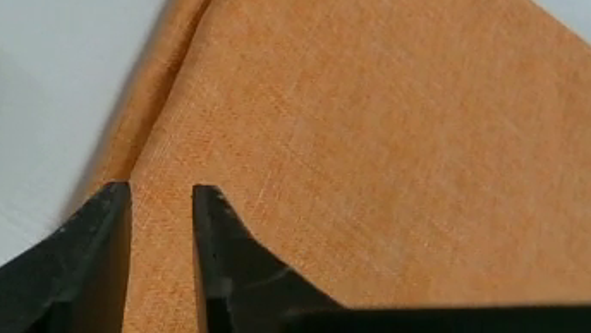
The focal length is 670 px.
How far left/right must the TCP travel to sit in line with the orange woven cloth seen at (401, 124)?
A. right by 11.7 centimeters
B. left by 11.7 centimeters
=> A
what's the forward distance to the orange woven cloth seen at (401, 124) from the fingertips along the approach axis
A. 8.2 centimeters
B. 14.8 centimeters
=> B
